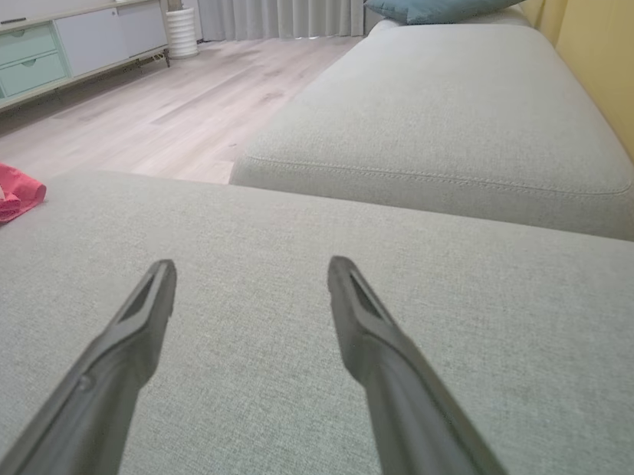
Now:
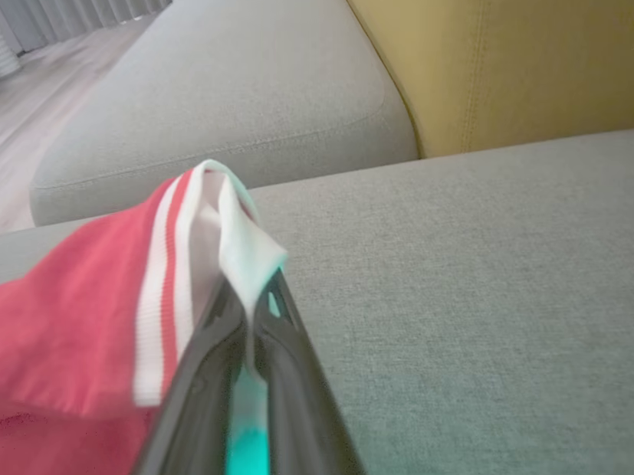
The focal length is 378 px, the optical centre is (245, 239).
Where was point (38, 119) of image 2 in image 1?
[205, 100]
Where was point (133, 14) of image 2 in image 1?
[310, 34]
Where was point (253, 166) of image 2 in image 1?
[474, 201]
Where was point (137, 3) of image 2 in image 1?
[317, 25]
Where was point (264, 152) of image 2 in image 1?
[491, 192]
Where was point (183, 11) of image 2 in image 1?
[393, 42]
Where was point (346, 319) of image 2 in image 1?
out of view
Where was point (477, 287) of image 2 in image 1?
out of view
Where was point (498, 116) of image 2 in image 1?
out of view
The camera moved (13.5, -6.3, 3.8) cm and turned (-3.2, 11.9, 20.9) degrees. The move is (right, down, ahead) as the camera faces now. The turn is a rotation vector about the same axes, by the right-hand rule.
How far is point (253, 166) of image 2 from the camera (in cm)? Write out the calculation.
In image 1: (474, 201)
Lens distortion: small
With the camera's turn undone = (474, 201) rotated by (3.2, -11.9, -20.9) degrees = (352, 124)
Disparity in x = 352 - 253 = 99 px
Pixels from centre = 352 - 245 = 107 px
Depth = (focal length · move right - pixels from centre · move ahead) / disparity = (378 · 13.5 - 107 · 3.8) / 99 = (5103 - 406.6) / 99 = 4696.4 / 99 = 47.4 cm
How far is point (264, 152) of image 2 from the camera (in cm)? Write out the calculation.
In image 1: (491, 192)
Lens distortion: small
With the camera's turn undone = (491, 192) rotated by (3.2, -11.9, -20.9) degrees = (363, 112)
Disparity in x = 363 - 264 = 99 px
Pixels from centre = 363 - 245 = 118 px
Depth = (focal length · move right - pixels from centre · move ahead) / disparity = (378 · 13.5 - 118 · 3.8) / 99 = (5103 - 448.4) / 99 = 4654.6 / 99 = 47.0 cm
